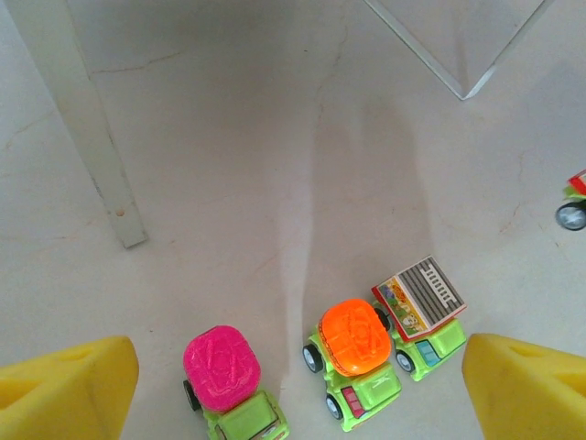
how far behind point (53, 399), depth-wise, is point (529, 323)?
14.7 cm
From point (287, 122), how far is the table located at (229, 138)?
4.3 cm
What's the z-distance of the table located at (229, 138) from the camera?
22.8 cm
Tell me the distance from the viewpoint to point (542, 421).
6.6 cm
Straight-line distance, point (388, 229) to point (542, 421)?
15.9 cm
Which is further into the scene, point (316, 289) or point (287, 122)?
point (287, 122)
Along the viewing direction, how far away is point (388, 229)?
22.1 cm
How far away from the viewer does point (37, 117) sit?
20.4 cm
